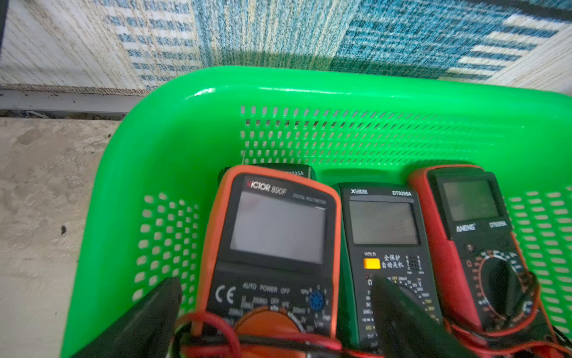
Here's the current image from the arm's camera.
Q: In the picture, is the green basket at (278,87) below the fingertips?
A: no
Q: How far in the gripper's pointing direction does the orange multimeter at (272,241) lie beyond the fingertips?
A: approximately 1.8 centimeters
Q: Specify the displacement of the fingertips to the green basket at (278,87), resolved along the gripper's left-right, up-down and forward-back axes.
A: left 0.0 centimeters / up 7.7 centimeters / forward 6.7 centimeters
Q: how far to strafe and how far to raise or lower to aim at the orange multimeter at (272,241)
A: left 0.3 centimeters / up 1.0 centimeters
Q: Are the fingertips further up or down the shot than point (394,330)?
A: up
